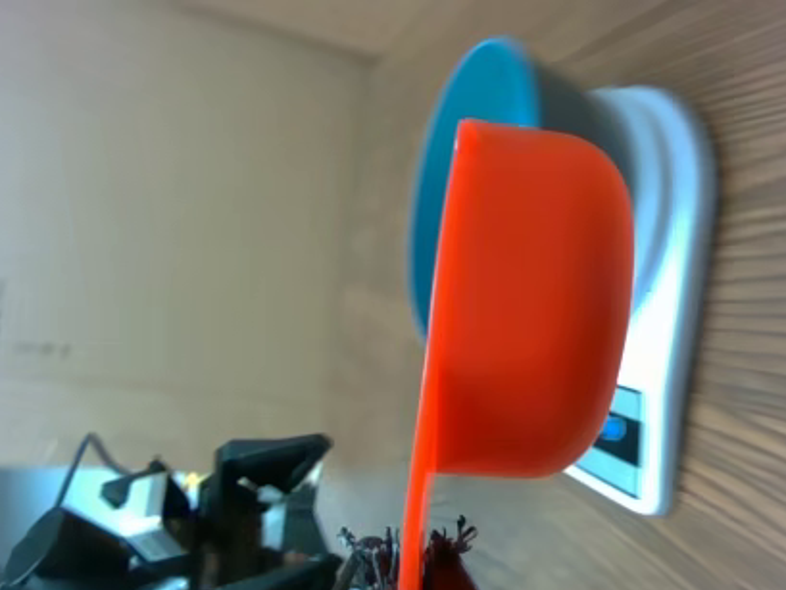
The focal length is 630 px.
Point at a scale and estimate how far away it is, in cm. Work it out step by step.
Pixel: (625, 467)
Opposite edges: (629, 507), (656, 89)
Size in the image = sqrt((656 - 629)**2 + (507 - 89)**2) = 419 px
Physical size ~ 21.2 cm
Depth = focal length * physical size / size in the image = 630 * 21.2 / 419 = 31.9 cm
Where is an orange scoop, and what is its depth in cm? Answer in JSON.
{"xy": [531, 296], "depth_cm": 9.2}
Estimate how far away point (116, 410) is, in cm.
104.2
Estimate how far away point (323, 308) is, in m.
1.124
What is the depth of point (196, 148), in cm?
97.6
